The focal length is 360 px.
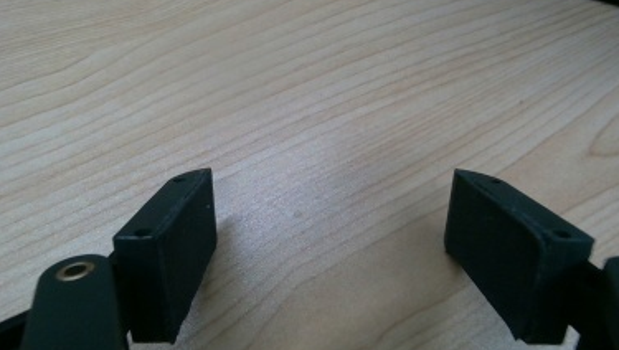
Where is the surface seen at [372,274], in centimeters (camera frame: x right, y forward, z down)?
(2.2, 12.7, 3.5)

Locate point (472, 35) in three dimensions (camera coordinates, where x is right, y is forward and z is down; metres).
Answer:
(0.091, 0.202, -0.078)

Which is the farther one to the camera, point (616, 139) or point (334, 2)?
point (334, 2)

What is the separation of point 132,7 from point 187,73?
0.064m

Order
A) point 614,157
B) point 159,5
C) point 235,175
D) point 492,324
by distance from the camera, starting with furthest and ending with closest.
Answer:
point 159,5
point 614,157
point 235,175
point 492,324

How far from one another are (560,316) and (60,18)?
9.49 inches

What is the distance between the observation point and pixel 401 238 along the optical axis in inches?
5.31

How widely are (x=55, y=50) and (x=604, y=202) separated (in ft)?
0.844

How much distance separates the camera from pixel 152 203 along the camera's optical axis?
7.9cm

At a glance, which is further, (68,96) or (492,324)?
(68,96)

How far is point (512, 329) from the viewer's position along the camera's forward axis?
79 millimetres

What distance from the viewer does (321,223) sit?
0.135m

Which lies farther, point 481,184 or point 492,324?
point 492,324

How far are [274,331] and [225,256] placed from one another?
30mm

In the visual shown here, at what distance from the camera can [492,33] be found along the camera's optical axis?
0.205m

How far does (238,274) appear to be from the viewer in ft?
0.399

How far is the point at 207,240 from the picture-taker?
0.094m

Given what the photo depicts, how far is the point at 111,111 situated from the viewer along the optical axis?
15.3 centimetres

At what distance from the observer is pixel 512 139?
6.48 inches

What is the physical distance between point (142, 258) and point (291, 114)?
0.107 m

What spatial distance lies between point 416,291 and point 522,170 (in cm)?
7.5

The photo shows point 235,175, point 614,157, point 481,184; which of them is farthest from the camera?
point 614,157

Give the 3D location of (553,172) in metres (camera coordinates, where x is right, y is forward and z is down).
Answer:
(0.104, 0.156, -0.001)
